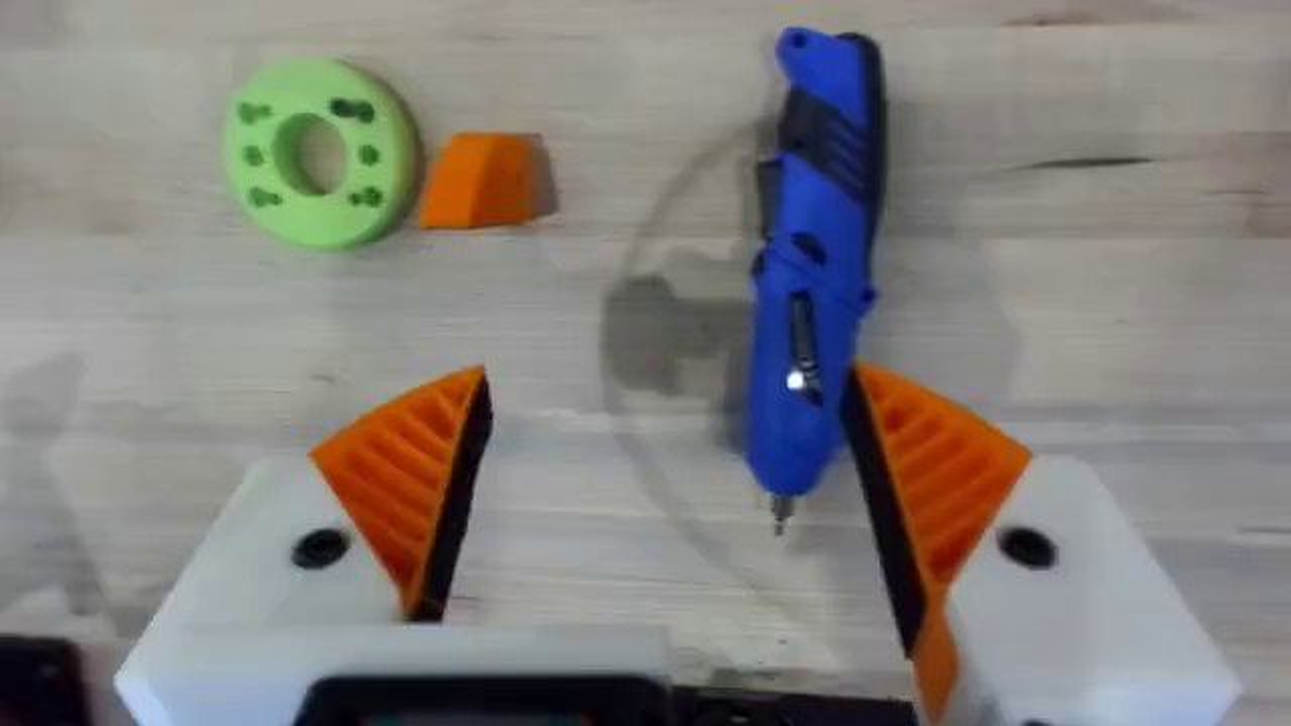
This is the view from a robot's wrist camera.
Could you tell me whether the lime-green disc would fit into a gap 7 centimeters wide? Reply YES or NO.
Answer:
NO.
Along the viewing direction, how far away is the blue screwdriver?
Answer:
About 30.8 centimeters.
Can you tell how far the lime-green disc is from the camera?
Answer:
About 33.9 centimeters.
